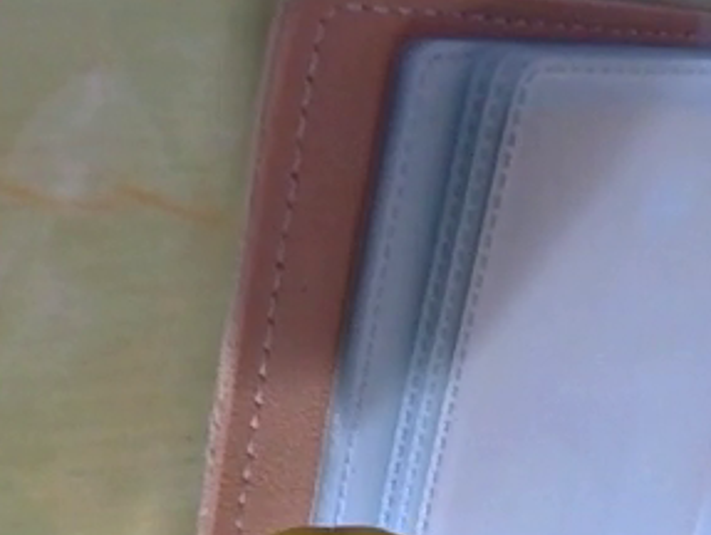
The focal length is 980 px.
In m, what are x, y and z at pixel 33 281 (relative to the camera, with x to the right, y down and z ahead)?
(-0.028, 0.001, 0.084)

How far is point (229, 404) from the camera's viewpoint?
0.099 meters

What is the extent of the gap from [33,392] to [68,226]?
0.64 inches

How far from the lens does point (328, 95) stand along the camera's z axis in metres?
0.088

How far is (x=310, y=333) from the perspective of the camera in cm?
9.7

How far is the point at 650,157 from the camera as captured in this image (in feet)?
0.354

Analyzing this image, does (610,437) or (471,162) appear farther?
(610,437)

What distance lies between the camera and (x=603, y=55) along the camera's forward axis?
0.099m

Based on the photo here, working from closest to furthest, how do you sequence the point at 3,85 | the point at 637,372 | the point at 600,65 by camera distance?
the point at 3,85 → the point at 600,65 → the point at 637,372

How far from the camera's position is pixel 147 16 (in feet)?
0.263

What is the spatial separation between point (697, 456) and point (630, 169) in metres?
0.053

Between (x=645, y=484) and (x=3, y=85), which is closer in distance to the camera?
(x=3, y=85)

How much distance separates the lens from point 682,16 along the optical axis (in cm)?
11.5

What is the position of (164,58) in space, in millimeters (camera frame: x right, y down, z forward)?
(-16, -18, 83)

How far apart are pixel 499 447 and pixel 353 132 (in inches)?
1.75

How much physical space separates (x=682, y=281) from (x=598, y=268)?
1.6 cm

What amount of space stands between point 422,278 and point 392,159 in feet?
0.046

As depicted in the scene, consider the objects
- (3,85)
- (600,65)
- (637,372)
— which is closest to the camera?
(3,85)

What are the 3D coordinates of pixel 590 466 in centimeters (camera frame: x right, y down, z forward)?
(3.0, 2.5, 12.6)

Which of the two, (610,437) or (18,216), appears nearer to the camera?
(18,216)

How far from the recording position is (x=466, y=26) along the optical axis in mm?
94

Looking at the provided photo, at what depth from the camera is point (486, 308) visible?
104 millimetres
